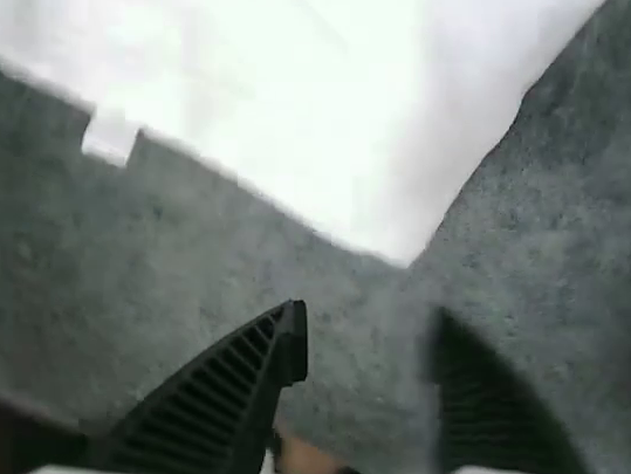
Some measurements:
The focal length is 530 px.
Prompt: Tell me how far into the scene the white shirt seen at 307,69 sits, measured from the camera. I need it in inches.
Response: 7.3

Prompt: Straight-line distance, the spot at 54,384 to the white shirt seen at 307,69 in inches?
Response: 7.4

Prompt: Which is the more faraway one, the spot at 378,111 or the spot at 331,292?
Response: spot at 331,292

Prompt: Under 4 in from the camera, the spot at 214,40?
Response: No

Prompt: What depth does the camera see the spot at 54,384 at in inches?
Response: 10.0

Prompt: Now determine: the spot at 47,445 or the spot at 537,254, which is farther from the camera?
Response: spot at 47,445

